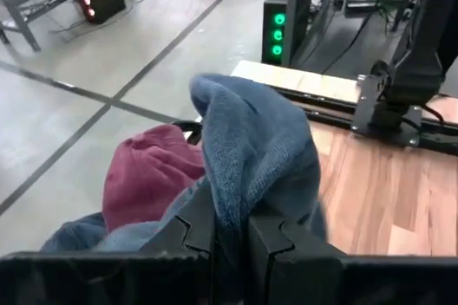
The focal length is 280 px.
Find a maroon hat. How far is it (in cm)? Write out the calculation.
Location: (156, 166)
Edges: (104, 217), (183, 137)
Size in the image = sqrt((183 - 104)**2 + (217 - 137)**2) = 112 px
True size ~ 14.2 cm
Distance from the camera = focal length * true size / size in the image = 280 * 14.2 / 112 = 35.5 cm
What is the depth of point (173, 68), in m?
2.402
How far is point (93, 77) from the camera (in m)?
2.479
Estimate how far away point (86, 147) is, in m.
1.921
